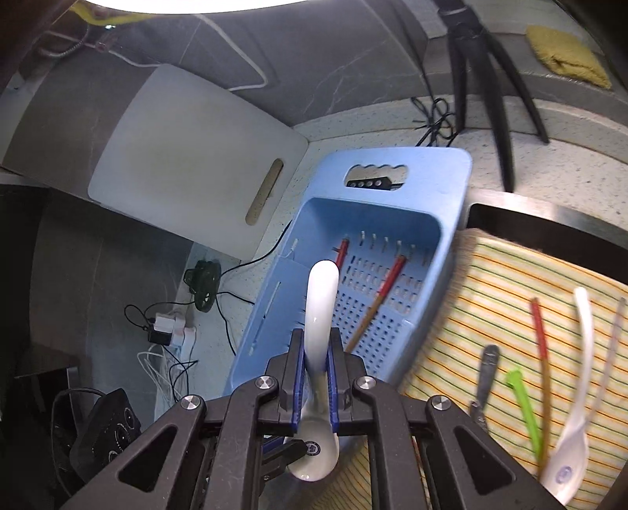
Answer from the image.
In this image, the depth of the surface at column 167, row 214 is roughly 35.4 cm.
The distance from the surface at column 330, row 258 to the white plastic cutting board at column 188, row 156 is 30.0 cm.
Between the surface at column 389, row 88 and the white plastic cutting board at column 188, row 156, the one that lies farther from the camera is the white plastic cutting board at column 188, row 156.
